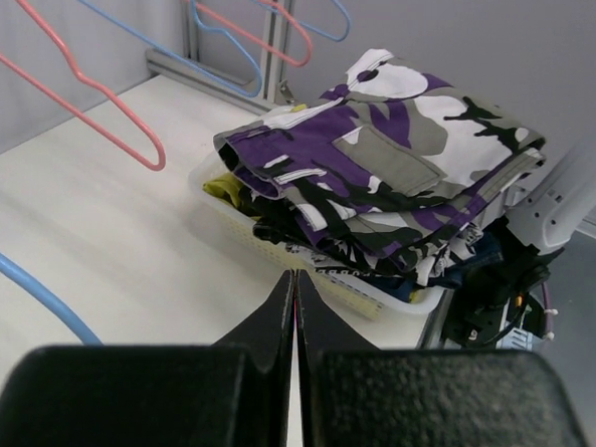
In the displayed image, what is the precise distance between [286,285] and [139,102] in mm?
773

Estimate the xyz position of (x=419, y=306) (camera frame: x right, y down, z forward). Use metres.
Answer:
(0.133, 0.092, 0.428)

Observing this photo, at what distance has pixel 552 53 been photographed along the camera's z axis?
1.992 feet

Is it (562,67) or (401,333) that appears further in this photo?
(562,67)

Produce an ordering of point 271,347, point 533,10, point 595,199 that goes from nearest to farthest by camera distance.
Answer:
point 271,347 → point 595,199 → point 533,10

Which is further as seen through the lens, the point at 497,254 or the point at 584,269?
the point at 584,269

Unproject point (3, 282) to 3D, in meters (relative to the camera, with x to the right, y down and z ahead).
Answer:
(-0.370, 0.075, 0.487)

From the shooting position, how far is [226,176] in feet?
1.679

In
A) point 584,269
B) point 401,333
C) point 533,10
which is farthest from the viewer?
point 584,269

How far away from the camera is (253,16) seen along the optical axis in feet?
2.698

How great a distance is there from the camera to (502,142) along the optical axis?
1.318ft

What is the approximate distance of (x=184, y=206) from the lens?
2.015 feet

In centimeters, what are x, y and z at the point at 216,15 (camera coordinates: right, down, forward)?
(-17.6, -44.8, 85.0)

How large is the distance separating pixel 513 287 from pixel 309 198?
1.026ft

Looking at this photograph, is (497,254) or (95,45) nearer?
(497,254)

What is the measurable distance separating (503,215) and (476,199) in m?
0.124

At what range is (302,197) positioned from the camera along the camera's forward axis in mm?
371

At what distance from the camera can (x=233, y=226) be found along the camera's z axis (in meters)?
0.533

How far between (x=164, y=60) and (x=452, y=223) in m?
0.737

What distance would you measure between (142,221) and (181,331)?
0.195 meters

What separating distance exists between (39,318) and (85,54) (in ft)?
1.633

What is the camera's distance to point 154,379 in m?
0.032

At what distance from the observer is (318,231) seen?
0.378m
